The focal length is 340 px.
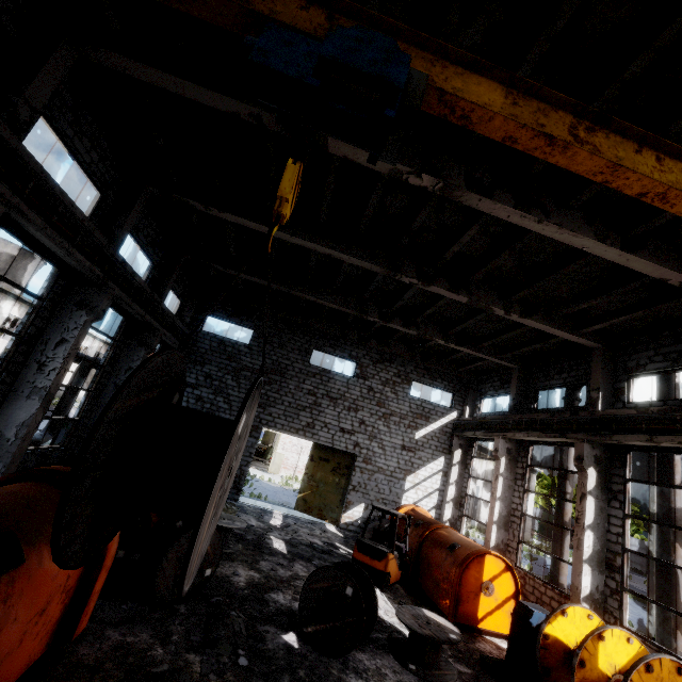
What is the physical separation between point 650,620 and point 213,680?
21.5 m

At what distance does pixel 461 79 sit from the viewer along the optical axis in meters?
4.18

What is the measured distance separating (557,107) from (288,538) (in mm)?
15786

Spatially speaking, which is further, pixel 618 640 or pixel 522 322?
pixel 522 322

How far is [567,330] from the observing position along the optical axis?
12672 mm

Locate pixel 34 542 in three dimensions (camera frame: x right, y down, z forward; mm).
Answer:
(-3906, 2575, 4348)

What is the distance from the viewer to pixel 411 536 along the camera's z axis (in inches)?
558

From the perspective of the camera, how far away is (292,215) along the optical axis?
11.7m

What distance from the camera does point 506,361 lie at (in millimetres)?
17125

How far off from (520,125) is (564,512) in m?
15.5

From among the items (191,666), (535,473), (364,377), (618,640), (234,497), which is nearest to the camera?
(191,666)

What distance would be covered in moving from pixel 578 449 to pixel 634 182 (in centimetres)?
1050

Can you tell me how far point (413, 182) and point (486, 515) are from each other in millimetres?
39928

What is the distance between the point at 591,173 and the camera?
14.3 ft

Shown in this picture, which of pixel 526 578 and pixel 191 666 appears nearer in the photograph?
pixel 191 666

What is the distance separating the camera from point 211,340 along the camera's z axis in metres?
19.3

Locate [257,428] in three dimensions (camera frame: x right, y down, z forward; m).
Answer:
(-4.56, 4.79, 18.59)

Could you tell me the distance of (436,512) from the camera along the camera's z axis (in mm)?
19297

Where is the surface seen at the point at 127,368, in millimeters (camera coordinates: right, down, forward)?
(-8645, 1099, 13797)

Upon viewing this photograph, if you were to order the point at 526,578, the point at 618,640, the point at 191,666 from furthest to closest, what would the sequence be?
the point at 526,578 > the point at 618,640 > the point at 191,666

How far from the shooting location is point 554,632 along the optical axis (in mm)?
7480

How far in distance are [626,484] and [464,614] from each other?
658cm

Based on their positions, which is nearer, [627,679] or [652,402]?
[627,679]
